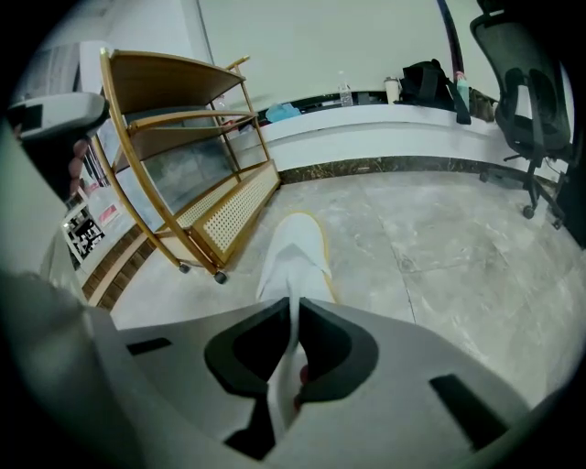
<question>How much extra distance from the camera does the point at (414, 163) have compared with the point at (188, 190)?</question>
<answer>Approximately 9.6 centimeters</answer>
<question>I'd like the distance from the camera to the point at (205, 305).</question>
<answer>Approximately 33.2 centimeters</answer>
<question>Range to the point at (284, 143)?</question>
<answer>Approximately 73.8 centimeters</answer>
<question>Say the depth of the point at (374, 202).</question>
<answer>Approximately 51.2 centimeters</answer>
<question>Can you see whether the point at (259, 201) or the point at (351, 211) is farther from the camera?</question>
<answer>The point at (259, 201)</answer>
